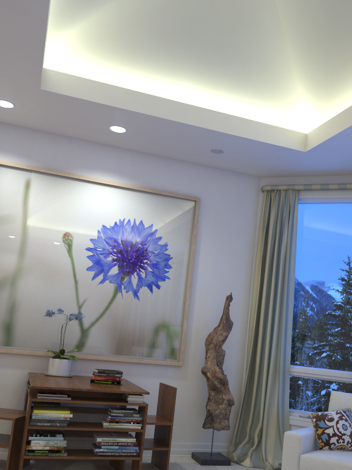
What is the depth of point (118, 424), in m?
3.577
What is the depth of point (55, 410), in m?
3.416
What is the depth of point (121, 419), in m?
3.572
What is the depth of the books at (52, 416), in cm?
341.8
